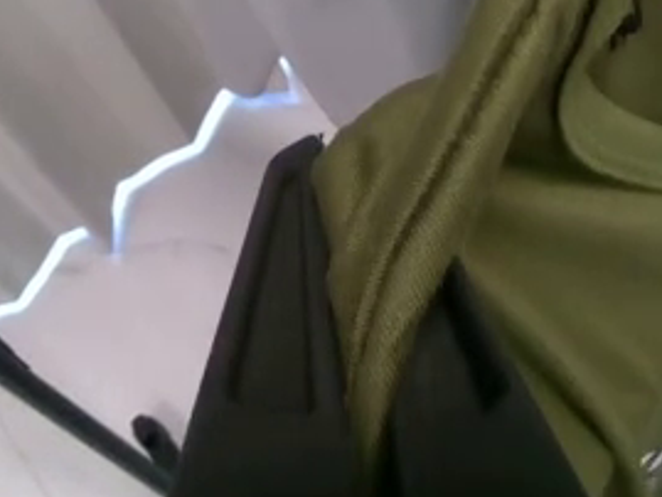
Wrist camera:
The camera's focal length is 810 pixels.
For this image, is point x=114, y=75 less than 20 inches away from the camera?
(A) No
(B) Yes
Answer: (A)
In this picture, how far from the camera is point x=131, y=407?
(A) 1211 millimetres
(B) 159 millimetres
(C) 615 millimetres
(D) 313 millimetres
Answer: (A)
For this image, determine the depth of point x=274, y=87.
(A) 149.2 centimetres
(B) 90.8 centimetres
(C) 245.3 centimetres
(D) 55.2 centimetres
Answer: (A)
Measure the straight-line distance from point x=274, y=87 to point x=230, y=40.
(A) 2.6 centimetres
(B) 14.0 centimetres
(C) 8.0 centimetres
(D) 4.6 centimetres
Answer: (B)
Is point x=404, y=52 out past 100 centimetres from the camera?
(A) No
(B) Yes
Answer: (A)
